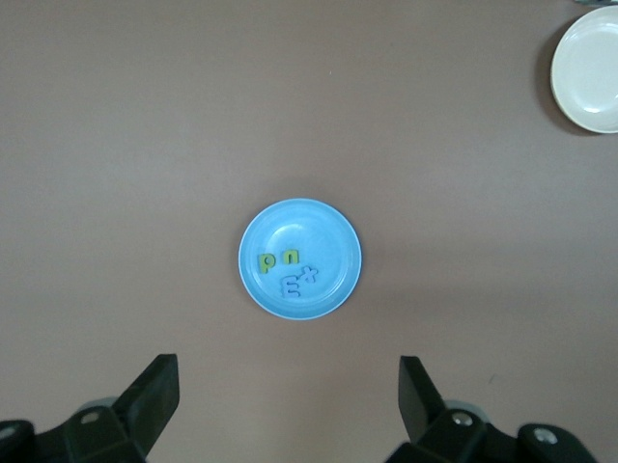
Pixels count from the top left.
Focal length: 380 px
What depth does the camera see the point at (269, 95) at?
Roughly 0.613 metres.
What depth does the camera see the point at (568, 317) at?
Roughly 0.661 metres.
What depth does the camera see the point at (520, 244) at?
Roughly 0.648 metres.
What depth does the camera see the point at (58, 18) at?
Roughly 0.590 metres.
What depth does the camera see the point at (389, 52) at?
Roughly 0.615 metres.
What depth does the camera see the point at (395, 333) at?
Roughly 0.652 metres.
